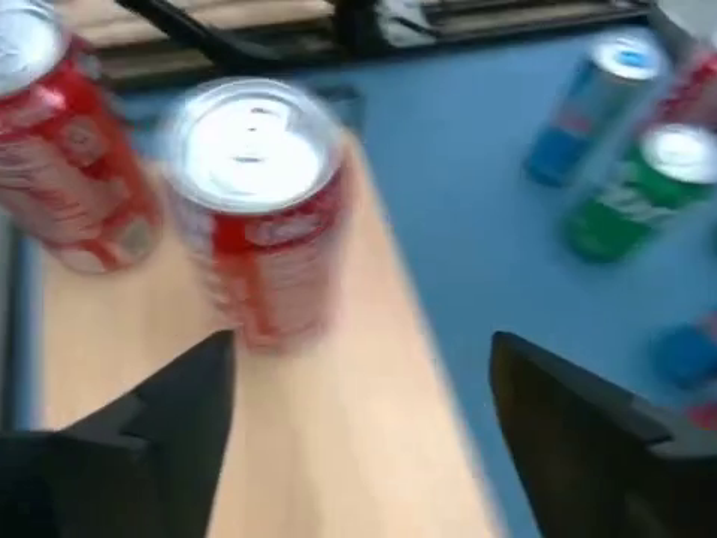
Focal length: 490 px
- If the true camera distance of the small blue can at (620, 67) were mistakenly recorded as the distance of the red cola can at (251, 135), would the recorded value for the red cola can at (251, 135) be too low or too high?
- Too high
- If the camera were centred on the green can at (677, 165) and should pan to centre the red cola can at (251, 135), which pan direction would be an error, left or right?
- Right
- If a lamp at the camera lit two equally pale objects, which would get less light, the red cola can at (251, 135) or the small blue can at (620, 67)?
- The small blue can
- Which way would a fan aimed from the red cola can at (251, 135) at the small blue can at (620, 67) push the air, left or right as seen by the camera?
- Right
